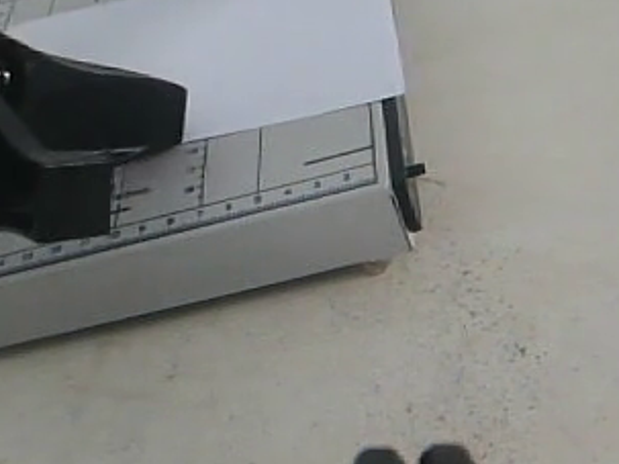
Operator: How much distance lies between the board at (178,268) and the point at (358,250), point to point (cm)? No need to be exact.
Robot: The distance is about 6 centimeters.
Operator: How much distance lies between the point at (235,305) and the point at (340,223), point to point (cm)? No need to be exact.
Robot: The distance is about 5 centimeters.
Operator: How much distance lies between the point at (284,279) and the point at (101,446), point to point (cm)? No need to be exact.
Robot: The distance is about 8 centimeters.
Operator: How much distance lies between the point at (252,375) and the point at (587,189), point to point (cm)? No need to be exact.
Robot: The distance is about 13 centimeters.
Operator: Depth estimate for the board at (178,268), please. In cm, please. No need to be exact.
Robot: Close to 34 centimeters.
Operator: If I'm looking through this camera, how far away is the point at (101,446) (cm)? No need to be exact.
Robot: The depth is 33 centimeters.
